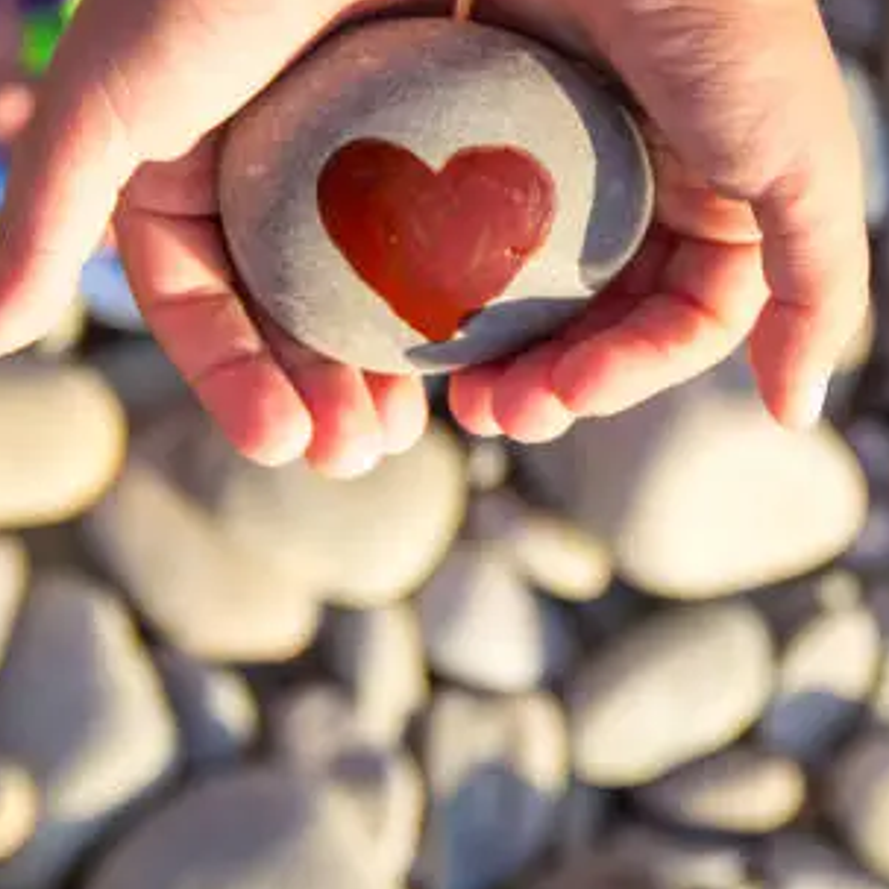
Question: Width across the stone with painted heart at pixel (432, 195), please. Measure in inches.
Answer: 3.1 inches

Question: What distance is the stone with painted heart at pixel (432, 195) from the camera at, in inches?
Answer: 21.6 inches

